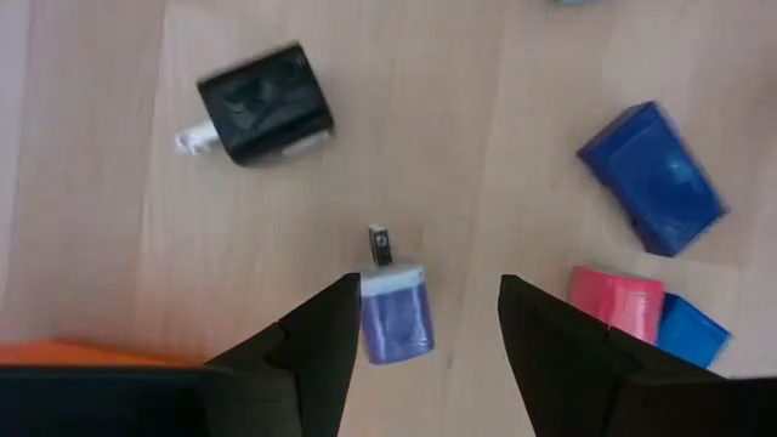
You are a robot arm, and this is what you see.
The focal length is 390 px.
closer to TCP (the clip at (x=381, y=247)/the pink block at (x=613, y=307)): the clip
horizontal and vertical gripper correction for the navy block at (x=657, y=176): right by 10.5 centimeters; up by 1.6 centimeters
the navy block at (x=657, y=176) ahead of fingertips along the tool axis: 7.0 centimeters
